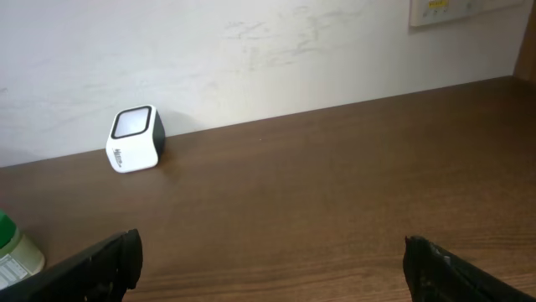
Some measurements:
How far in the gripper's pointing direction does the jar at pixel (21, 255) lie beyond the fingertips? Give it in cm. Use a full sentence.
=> Counting only the direction the gripper points, the jar at pixel (21, 255) is ahead of the jaw tips by 16 cm.
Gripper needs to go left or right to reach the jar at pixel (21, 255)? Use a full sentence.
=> In the photo, the jar at pixel (21, 255) is found to the left of the gripper.
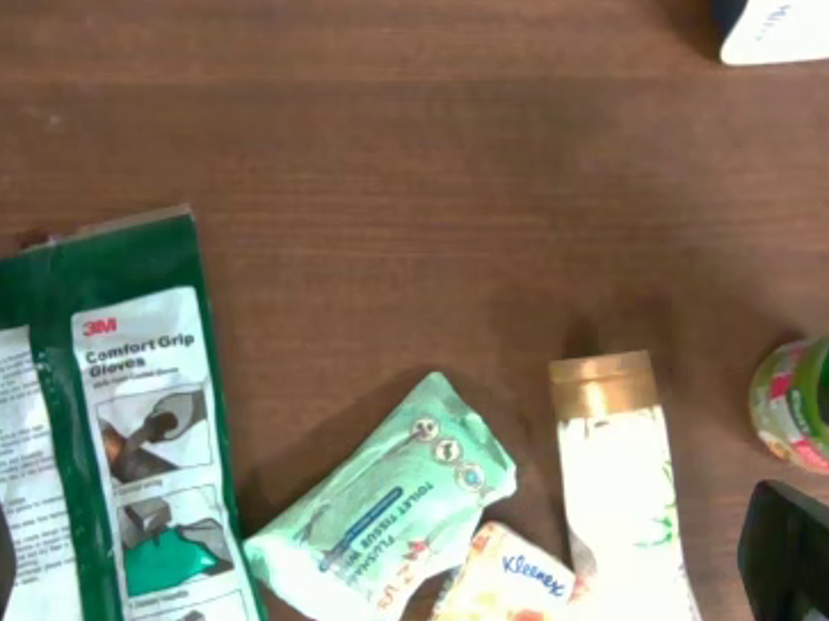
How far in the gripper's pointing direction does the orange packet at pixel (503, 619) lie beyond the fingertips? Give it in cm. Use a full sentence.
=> Counting only the direction the gripper points, the orange packet at pixel (503, 619) is ahead of the jaw tips by 16 cm.
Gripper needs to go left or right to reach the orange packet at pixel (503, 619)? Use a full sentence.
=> In the photo, the orange packet at pixel (503, 619) is found to the right of the gripper.
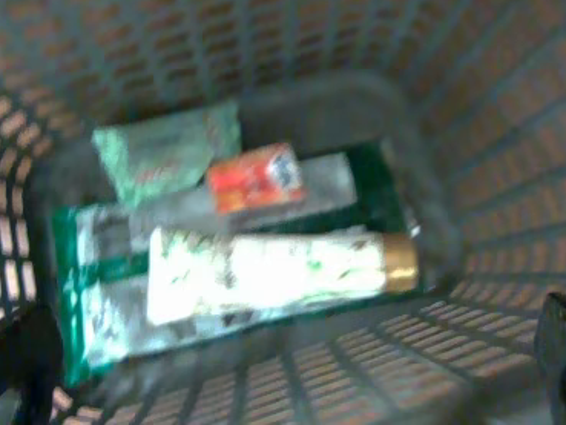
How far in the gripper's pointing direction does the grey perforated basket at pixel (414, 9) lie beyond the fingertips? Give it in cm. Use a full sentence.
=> Counting only the direction the gripper points, the grey perforated basket at pixel (414, 9) is ahead of the jaw tips by 32 cm.
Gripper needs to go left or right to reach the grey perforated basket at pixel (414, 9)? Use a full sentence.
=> In the photo, the grey perforated basket at pixel (414, 9) is found to the right of the gripper.
